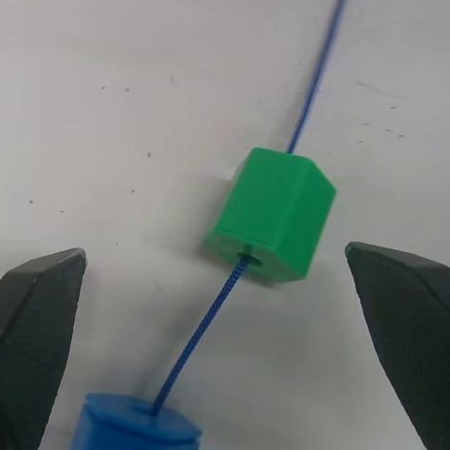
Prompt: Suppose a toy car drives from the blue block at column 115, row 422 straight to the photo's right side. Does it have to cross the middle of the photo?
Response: yes

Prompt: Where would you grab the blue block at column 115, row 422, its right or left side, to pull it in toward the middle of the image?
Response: right

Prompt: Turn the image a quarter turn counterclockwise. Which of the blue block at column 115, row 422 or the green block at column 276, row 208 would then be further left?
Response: the green block

